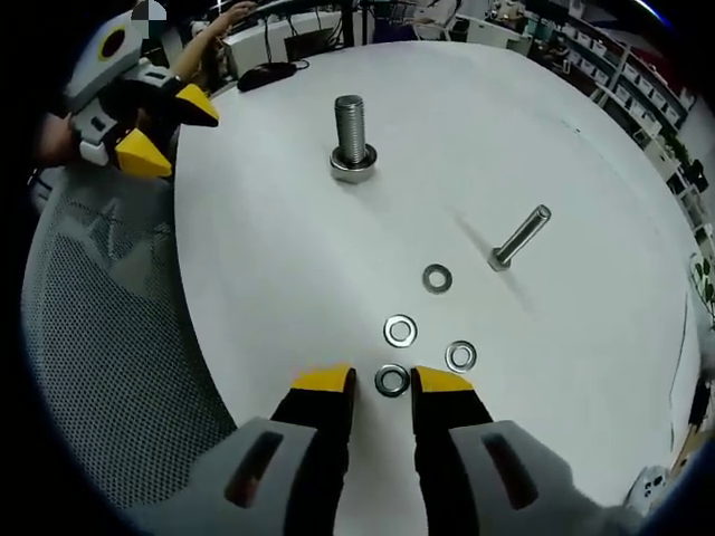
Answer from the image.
(1) What's the range from the camera to the thick threaded stud @ 350,126? (in m) Reply in plain English.
Solution: It's 0.136 metres away.
(2) how far away is the spot at pixel 436,343 from the thin bolt @ 521,237
(in m) Reply in plain English.
Solution: Approximately 0.080 metres.
(3) Estimate depth: the thin bolt @ 521,237. (in m) Reply in plain English.
Solution: It's 0.117 metres away.
(4) Please tell me the depth of the washer @ 354,169 as seen from the camera. (in m) Reply in plain English.
Solution: The depth is 0.165 metres.
(5) Would the spot at pixel 467,259 be more than 0.3 metres from the camera in this shot? (yes/no)
Solution: no
(6) What distance separates the spot at pixel 528,336 from the camera? (in m) Reply in plain English.
Solution: It's roughly 0.128 metres from the lens.
